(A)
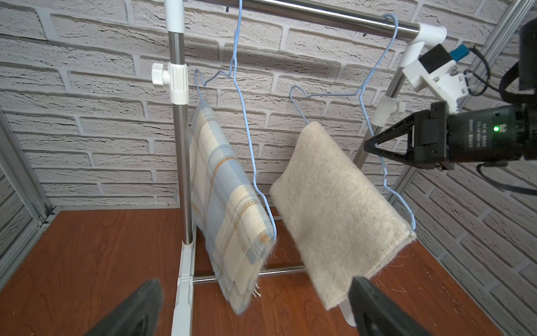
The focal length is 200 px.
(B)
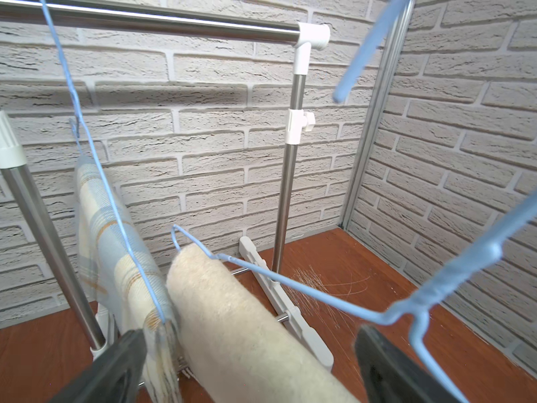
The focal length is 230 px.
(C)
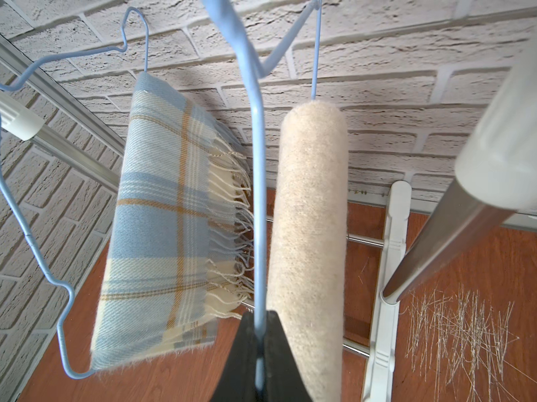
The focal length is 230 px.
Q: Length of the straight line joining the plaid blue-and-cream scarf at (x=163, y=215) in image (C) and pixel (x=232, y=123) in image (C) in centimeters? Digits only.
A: 23.3
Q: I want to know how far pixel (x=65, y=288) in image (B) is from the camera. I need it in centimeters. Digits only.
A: 30.0
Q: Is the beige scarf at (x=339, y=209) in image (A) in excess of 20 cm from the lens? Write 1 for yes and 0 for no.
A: 1
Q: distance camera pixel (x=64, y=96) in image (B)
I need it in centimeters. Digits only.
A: 37.0
